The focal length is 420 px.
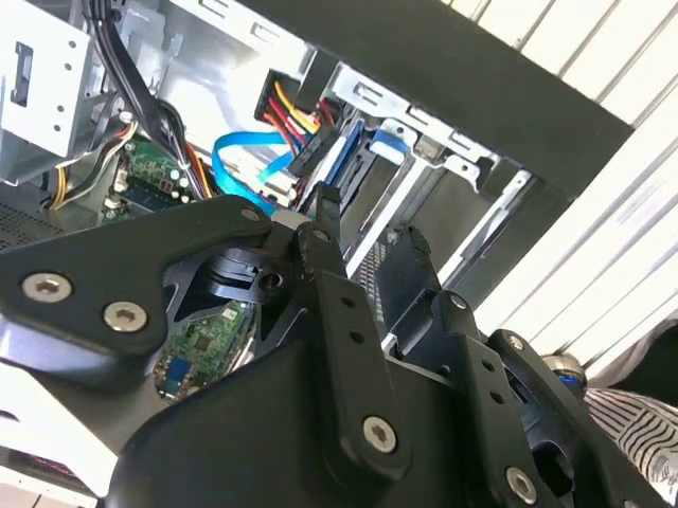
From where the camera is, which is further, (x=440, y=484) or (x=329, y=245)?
(x=329, y=245)

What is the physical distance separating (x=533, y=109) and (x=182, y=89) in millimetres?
279

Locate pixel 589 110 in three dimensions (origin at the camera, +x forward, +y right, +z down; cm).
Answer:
(16.7, 10.1, -5.6)

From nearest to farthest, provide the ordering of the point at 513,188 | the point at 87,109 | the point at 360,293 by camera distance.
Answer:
1. the point at 360,293
2. the point at 513,188
3. the point at 87,109

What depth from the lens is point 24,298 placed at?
0.063m

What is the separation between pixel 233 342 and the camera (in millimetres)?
455

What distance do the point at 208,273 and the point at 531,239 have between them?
0.154 m

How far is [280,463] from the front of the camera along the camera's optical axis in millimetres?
62

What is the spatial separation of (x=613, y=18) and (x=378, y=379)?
1.169 feet

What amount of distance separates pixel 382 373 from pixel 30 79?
20.7 cm

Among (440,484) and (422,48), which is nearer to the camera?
(440,484)

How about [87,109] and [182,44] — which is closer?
[87,109]

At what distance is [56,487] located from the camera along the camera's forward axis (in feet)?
1.095

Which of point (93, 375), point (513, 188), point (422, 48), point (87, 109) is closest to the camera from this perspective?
point (93, 375)

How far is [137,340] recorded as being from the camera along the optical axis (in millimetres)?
66

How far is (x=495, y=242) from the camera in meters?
0.199

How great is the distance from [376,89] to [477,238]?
0.086 m

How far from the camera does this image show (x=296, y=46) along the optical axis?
165mm

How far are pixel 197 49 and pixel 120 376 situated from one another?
1.059 ft

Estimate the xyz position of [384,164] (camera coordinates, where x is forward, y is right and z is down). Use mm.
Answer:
(205, 23, -42)

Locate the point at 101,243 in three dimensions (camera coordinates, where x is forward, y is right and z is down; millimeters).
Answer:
(80, -45, -1)

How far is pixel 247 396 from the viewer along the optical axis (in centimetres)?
7.0

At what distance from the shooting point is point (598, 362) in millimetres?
458
